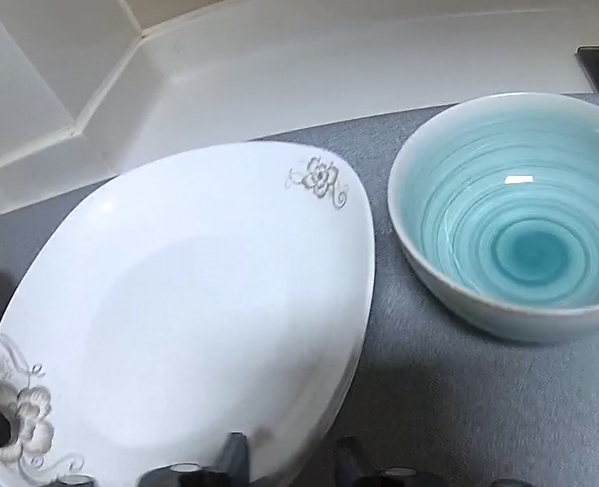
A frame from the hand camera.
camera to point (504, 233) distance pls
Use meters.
roughly 0.219 meters
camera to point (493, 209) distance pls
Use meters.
roughly 0.222 meters
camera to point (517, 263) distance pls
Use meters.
roughly 0.209 meters
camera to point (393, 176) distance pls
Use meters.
roughly 0.202 meters
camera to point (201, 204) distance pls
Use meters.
roughly 0.284 meters
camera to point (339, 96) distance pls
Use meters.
roughly 0.343 meters
